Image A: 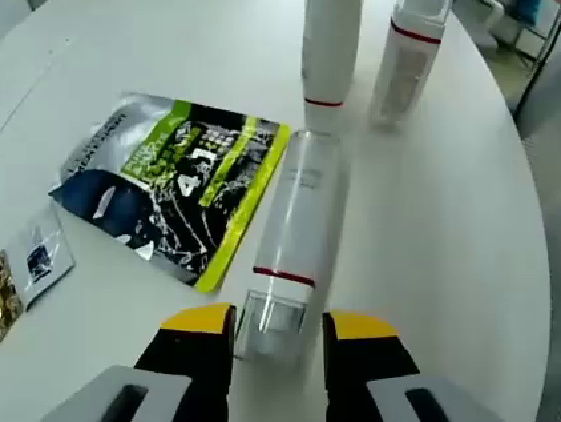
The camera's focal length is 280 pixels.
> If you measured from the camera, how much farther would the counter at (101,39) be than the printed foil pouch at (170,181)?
Along the optical axis, the counter at (101,39) lies beyond the printed foil pouch at (170,181) by 0.105 meters.
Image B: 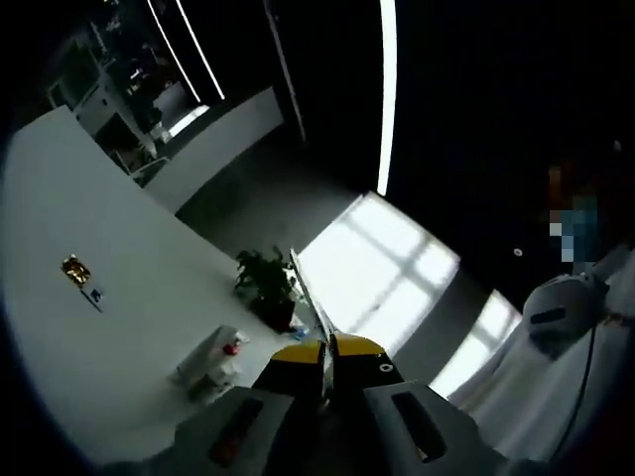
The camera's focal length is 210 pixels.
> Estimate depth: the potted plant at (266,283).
In this image, the depth of the potted plant at (266,283) is roughly 1.087 meters.
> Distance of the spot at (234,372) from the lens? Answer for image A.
From the lens, the spot at (234,372) is about 0.124 meters away.
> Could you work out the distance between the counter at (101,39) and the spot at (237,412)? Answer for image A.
Taking depth into account, the counter at (101,39) and the spot at (237,412) are 0.428 meters apart.
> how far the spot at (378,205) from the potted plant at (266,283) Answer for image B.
The direct distance between the spot at (378,205) and the potted plant at (266,283) works out to 2.372 meters.
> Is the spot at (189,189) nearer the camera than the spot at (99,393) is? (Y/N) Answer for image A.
N
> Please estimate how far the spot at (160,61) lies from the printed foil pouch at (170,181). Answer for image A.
From the spot at (160,61) to the printed foil pouch at (170,181) it is 0.152 meters.
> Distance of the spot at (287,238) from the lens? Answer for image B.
The photo places the spot at (287,238) at a depth of 2.920 meters.
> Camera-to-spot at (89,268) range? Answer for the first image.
The photo places the spot at (89,268) at a depth of 0.145 meters.
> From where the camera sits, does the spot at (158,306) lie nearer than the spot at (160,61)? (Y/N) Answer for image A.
Y
